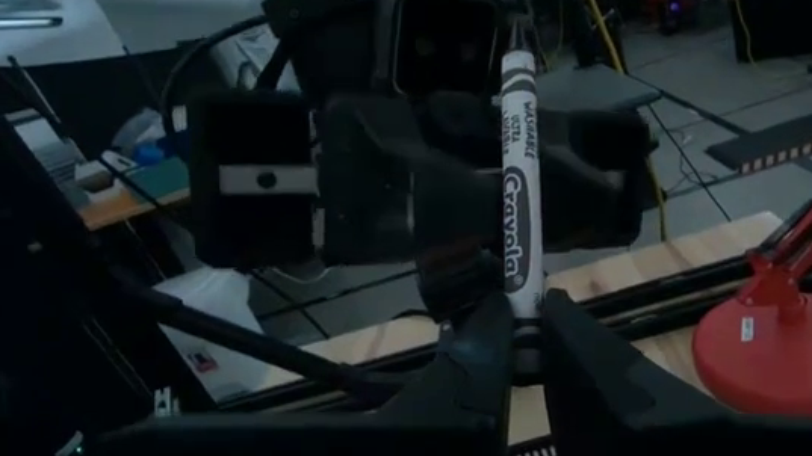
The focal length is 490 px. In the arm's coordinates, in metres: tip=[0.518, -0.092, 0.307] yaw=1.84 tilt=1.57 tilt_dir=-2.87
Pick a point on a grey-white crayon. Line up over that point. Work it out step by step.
Grey-white crayon: pixel (513, 181)
Spot straight below the gripper: (525, 311)
Gap right in the picture ≈ 0.005 m (measured parallel to the ground, though from here the point appears left of the landing spot)
Gap up in the picture ≈ 0.010 m
Picture right, in the arm's axes = (cos(yaw), sin(yaw)) = (cos(1.84), sin(1.84)) = (-0.266, 0.964)
Picture up, in the arm's axes = (-sin(yaw), cos(yaw)) = (-0.964, -0.266)
Move = gap right * picture right + gap up * picture up = 0.005 * (-0.266, 0.964) + 0.010 * (-0.964, -0.266) = (-0.011, 0.002) m
Goal = tip + move = (0.518, -0.092) + (-0.011, 0.002) = (0.507, -0.090) m
Length of the move = sqrt((-0.011)^2 + 0.002^2) = 0.011 m
Lined up before the move (within 0.02 m)? 0.011 < 0.02, so yes
